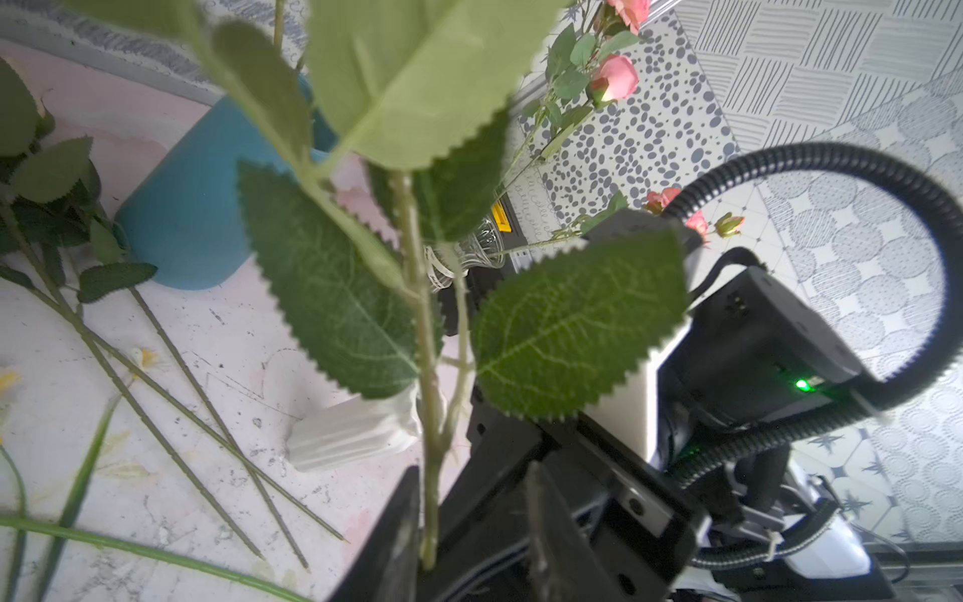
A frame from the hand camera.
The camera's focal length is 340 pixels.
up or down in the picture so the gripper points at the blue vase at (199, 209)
up
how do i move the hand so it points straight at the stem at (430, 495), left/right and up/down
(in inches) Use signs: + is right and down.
[-0.5, +0.2]
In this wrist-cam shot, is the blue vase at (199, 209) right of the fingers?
No.
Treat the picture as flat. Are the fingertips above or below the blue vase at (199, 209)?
Below.
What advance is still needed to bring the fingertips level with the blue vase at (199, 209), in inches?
7.6
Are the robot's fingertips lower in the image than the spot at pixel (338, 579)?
No.
